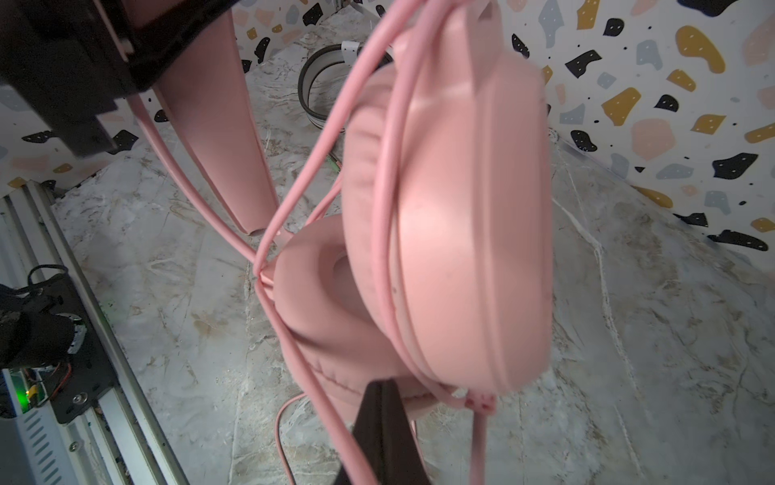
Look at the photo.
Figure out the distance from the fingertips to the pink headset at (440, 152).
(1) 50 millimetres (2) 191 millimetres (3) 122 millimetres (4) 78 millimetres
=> 4
